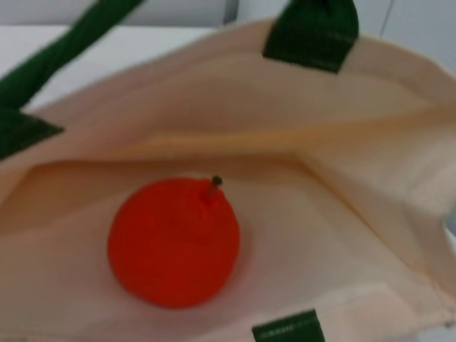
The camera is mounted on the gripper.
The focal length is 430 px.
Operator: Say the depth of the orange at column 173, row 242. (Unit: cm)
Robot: 25.9 centimeters
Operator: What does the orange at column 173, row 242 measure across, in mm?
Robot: 85 millimeters
